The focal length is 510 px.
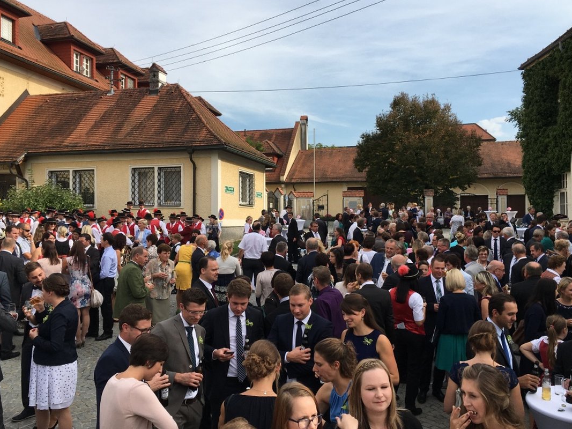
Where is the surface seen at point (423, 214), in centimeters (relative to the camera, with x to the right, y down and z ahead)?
(753, -2, 2783)

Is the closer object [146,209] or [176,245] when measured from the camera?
[176,245]

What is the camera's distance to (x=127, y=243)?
11.7 m

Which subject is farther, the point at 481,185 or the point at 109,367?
the point at 481,185

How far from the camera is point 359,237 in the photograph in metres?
13.6

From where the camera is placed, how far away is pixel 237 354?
15.9 ft

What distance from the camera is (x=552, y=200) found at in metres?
23.4

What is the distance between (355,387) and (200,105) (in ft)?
74.4

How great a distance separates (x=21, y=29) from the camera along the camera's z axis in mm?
29207

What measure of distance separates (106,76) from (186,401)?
1343 inches

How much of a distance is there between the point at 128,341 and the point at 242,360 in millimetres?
1165

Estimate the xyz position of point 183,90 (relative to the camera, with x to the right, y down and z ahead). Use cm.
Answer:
(-501, -607, 2473)

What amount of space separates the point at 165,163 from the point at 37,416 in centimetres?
1733

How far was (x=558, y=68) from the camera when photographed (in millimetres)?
21712

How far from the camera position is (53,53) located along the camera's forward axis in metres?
30.5

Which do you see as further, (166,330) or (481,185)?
(481,185)

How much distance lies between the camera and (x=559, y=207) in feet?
76.0

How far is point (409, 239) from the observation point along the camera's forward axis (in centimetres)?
1235

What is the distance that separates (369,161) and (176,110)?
62.2 feet

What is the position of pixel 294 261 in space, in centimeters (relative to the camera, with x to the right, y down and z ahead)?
(25, 144, 1560)

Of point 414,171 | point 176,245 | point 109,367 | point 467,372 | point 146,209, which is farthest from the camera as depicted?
point 414,171

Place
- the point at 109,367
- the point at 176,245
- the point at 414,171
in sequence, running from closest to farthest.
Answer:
the point at 109,367 → the point at 176,245 → the point at 414,171

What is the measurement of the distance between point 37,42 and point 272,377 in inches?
1266
